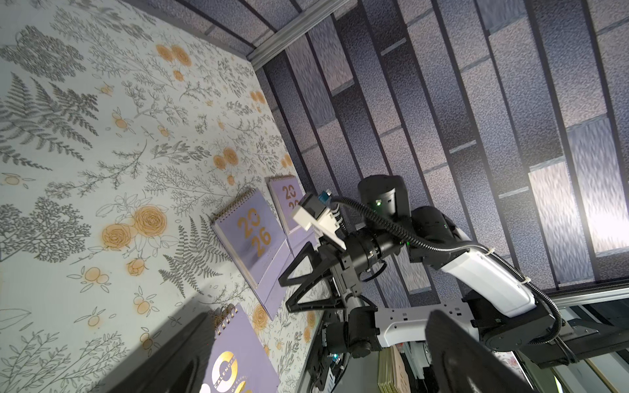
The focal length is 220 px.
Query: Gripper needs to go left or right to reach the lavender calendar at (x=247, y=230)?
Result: left
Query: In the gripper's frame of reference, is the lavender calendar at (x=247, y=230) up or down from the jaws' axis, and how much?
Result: 0.163 metres down
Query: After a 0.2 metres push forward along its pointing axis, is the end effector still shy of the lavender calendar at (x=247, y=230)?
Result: yes
